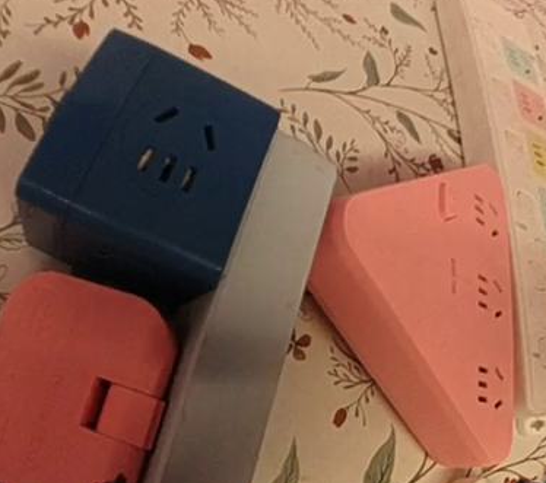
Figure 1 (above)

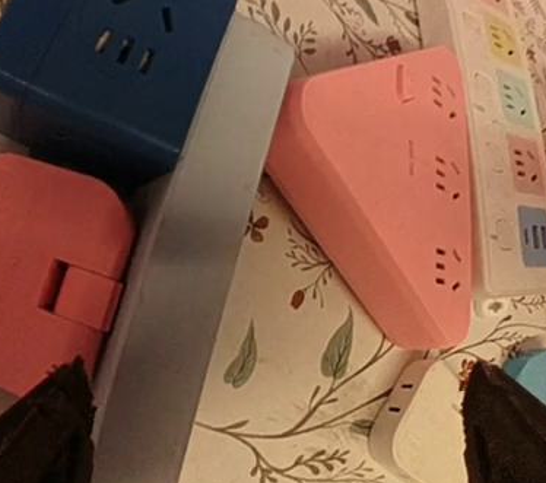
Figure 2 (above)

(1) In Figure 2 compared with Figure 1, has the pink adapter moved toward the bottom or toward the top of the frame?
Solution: toward the top
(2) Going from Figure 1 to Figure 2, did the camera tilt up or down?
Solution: down
